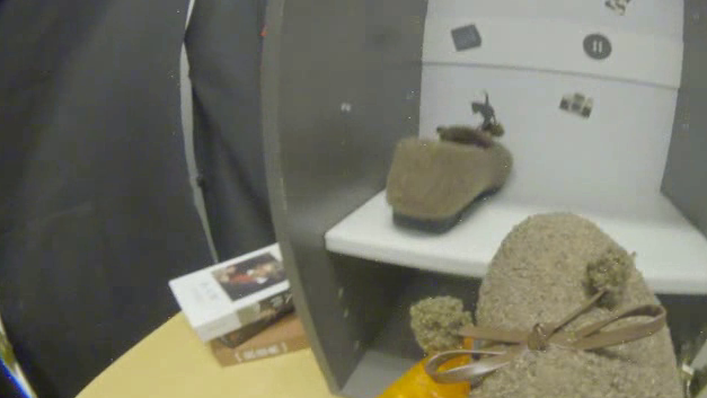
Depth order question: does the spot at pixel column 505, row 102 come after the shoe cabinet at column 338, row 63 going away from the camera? Yes
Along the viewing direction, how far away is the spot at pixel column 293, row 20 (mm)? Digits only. 237
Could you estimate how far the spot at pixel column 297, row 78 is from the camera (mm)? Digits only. 259
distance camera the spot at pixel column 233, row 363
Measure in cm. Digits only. 53
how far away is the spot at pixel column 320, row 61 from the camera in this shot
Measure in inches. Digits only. 11
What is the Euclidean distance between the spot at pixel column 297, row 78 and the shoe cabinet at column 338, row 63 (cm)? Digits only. 6
